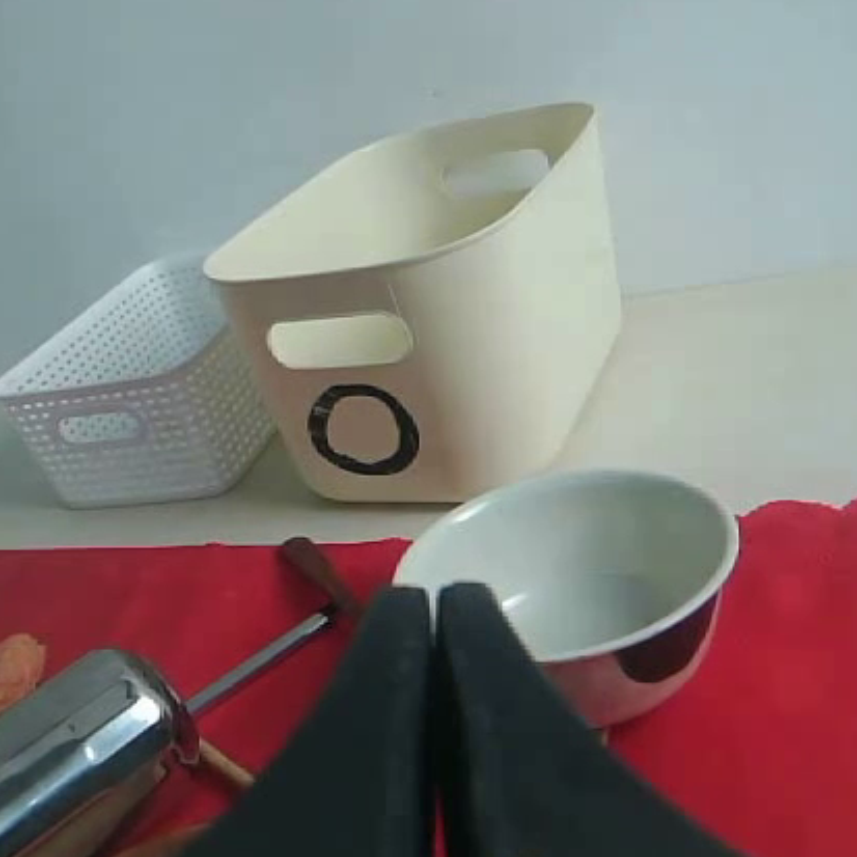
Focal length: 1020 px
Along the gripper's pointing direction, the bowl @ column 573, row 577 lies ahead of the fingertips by 26.3 cm.
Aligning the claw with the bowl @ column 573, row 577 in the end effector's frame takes 6.6 cm right and 14.9 cm down.
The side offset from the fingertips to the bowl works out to 6.6 cm right.
